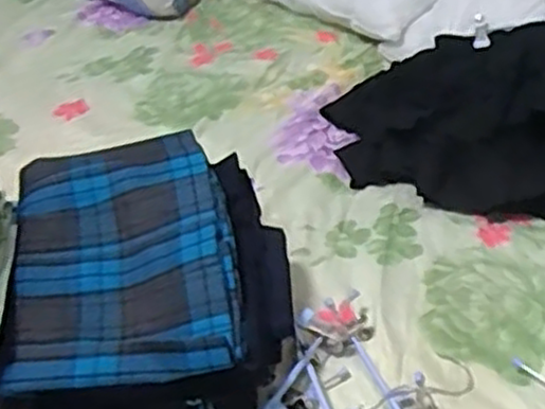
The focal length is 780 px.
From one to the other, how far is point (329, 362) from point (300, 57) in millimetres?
578

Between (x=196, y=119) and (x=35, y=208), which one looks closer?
(x=35, y=208)

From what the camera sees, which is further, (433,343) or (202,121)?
(202,121)

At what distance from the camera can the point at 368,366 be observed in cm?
73.2

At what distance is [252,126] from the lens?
3.447 feet

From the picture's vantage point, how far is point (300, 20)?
125.6 cm

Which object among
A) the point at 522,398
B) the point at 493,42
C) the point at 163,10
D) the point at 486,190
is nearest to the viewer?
the point at 522,398

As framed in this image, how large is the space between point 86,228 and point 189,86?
1.484 feet

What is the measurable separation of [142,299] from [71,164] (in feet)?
0.61

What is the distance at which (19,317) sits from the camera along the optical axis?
0.67 metres

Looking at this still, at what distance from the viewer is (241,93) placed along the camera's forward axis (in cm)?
112.3

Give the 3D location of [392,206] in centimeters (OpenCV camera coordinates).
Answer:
(13.9, 0.2, 89.8)

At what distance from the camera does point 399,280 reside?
811 millimetres

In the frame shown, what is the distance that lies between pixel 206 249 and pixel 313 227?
0.23 m

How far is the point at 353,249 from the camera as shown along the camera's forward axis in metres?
0.85

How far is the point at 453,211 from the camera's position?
2.908 ft

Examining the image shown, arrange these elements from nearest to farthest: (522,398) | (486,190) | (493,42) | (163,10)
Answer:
1. (522,398)
2. (486,190)
3. (493,42)
4. (163,10)

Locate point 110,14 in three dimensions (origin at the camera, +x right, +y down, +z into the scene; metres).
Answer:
(-0.275, -0.325, 1.340)

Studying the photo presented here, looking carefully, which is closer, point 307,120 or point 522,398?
point 522,398

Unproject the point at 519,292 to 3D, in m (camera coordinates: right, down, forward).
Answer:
(0.252, 0.091, 0.783)

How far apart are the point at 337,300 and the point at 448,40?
17.64 inches

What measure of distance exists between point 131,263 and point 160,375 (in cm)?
11.8

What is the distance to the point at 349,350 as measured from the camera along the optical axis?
745 millimetres
